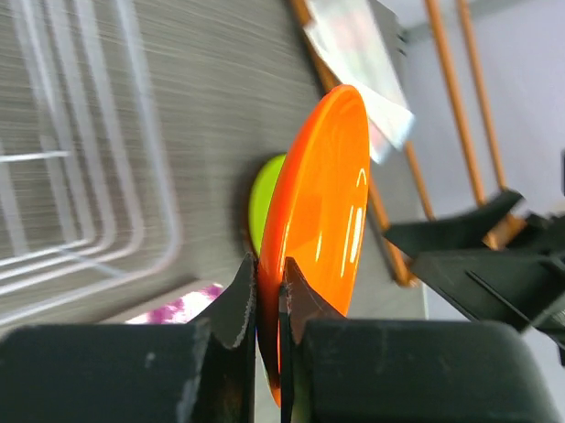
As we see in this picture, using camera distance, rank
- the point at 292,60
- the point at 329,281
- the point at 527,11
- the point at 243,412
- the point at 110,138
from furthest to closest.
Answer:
the point at 527,11
the point at 292,60
the point at 110,138
the point at 329,281
the point at 243,412

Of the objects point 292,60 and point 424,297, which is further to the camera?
point 424,297

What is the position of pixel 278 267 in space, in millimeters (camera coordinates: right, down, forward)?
(-1, 17, 111)

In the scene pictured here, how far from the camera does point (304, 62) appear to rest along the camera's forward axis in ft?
1.57

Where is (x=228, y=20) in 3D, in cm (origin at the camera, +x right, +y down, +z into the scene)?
(-5.8, -20.6, 38.8)

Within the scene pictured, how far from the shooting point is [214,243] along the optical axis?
0.36m

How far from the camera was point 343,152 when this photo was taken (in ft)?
0.67

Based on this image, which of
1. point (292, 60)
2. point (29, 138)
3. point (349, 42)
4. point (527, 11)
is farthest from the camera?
point (527, 11)

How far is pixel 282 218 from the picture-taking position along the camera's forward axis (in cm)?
11.3

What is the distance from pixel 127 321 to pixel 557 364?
76.9cm

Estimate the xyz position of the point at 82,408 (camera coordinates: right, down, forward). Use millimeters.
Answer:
(-17, 16, 29)

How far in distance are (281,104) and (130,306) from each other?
0.29 m

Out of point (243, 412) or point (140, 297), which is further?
point (140, 297)

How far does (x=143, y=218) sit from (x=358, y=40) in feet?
1.30

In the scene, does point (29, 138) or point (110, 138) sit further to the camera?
point (110, 138)

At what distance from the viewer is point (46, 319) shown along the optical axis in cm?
24.6

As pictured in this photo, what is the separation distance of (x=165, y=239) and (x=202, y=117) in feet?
0.41

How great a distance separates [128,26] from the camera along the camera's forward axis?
0.30m

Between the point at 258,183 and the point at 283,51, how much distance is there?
0.622 feet

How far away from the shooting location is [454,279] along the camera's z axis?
0.764ft

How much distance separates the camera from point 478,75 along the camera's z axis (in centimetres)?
66.7

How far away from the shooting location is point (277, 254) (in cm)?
11.1

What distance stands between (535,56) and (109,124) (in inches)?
28.64
